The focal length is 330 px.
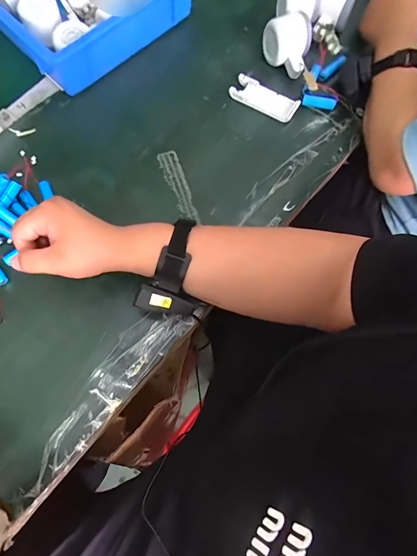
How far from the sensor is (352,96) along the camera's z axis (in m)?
0.54

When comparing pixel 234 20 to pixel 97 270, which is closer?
pixel 97 270

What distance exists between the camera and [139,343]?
0.41 metres

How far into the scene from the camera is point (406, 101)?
52.2cm

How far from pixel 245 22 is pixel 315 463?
2.176 ft

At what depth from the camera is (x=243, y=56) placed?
1.817ft

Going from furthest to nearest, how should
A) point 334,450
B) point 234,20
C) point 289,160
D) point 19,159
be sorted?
1. point 234,20
2. point 289,160
3. point 19,159
4. point 334,450

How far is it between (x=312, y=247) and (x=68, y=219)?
27.1 centimetres

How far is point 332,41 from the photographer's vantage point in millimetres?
543

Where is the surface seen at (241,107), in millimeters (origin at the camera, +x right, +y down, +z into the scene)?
(48, -264, 546)

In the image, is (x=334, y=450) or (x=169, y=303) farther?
(x=169, y=303)

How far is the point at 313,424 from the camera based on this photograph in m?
0.27

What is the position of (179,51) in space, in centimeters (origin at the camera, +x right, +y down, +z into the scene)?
(-5.0, -36.5, 56.8)

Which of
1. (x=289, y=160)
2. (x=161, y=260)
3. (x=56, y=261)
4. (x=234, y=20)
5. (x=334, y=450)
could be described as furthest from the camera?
(x=234, y=20)

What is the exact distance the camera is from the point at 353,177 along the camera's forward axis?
621 mm

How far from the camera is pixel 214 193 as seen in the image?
54.6 cm

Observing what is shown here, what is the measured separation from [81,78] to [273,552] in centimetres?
62.1

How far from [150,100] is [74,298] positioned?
0.34 m

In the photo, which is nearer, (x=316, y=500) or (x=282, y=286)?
(x=316, y=500)

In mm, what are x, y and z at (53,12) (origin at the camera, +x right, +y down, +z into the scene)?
(-237, -397, 514)

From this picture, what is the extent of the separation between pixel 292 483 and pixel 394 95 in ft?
1.76

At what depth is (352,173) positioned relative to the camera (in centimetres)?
61.7

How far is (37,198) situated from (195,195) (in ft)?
0.78
